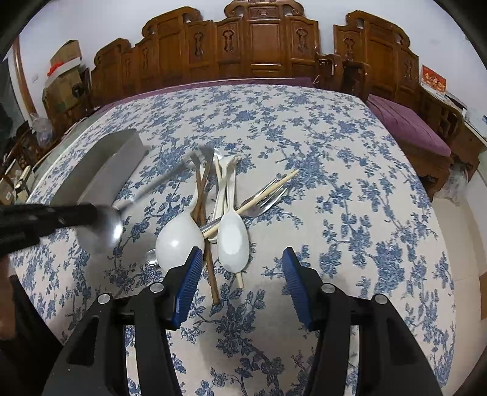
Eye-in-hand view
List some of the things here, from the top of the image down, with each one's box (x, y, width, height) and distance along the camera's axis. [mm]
- white plastic spoon: [208, 155, 28, 88]; 251 mm
- white plastic spoon: [217, 163, 33, 125]; 171 mm
- wooden chopstick: [203, 170, 96, 69]; 217 mm
- metal fork: [200, 179, 89, 54]; 215 mm
- white plastic spoon: [156, 186, 49, 89]; 172 mm
- wooden chopstick: [198, 194, 22, 111]; 187 mm

